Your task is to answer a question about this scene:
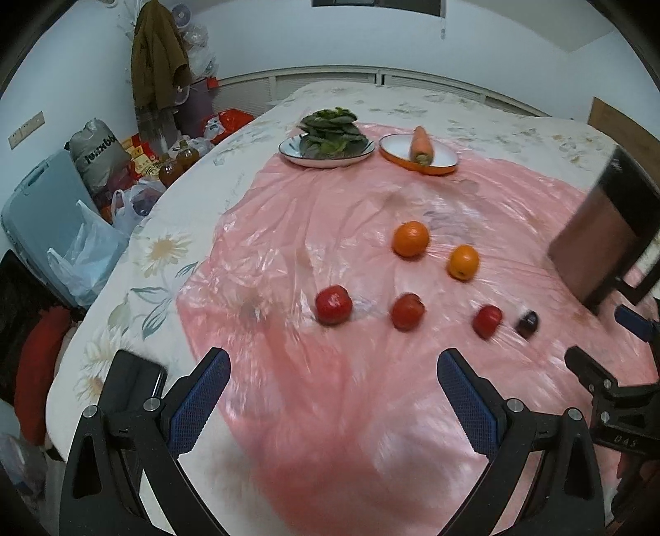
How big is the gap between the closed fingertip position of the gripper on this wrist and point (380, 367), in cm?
9.5

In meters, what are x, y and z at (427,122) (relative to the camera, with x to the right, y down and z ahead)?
(0.300, -0.488, 0.643)

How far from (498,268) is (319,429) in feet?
0.900

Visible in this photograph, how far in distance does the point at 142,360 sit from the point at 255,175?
348 millimetres

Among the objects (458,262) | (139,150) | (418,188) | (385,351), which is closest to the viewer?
(385,351)

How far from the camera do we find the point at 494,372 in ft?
0.619

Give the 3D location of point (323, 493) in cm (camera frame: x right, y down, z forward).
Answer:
(-0.6, 15.6, 13.4)

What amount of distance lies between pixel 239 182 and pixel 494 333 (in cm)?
44.2

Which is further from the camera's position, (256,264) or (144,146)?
(144,146)

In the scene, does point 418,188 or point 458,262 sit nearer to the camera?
point 458,262

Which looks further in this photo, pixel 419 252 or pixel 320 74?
pixel 320 74

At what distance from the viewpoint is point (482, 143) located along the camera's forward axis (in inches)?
22.00

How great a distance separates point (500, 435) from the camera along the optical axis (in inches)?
2.06

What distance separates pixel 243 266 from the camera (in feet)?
0.888

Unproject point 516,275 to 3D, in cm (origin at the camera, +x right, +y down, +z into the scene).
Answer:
(23.8, -0.3, 26.2)

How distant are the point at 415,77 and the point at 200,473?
7.101 feet

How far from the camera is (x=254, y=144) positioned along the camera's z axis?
1.732ft

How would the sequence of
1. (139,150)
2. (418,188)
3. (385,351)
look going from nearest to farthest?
1. (385,351)
2. (418,188)
3. (139,150)

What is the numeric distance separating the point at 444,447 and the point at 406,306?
0.131 m

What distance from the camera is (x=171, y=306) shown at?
0.242 m

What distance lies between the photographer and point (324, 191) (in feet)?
1.170

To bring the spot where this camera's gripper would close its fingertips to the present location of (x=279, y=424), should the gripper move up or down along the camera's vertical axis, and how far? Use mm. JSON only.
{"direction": "down", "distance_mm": 79}

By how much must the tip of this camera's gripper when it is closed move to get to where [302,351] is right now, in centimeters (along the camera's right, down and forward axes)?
(-2.5, 2.9, 8.2)

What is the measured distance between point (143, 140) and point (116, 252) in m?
1.005

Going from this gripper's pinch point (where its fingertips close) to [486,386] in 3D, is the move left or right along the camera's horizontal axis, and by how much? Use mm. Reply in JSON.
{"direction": "right", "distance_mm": 55}

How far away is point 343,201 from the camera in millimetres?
340

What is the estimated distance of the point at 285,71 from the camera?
1.422 metres
